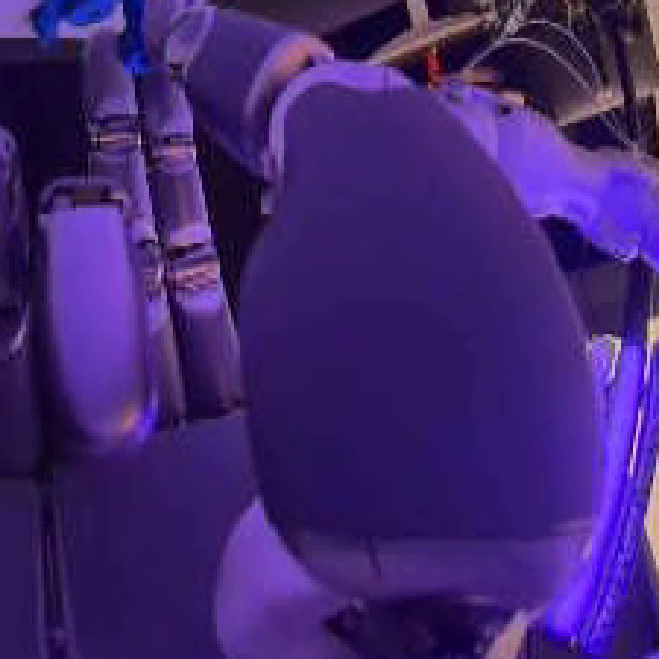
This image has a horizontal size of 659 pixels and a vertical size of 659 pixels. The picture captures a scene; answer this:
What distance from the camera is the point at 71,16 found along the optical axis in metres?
0.176

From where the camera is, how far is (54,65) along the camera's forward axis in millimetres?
272

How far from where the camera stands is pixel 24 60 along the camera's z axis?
235 millimetres

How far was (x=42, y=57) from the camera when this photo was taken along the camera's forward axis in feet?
0.812
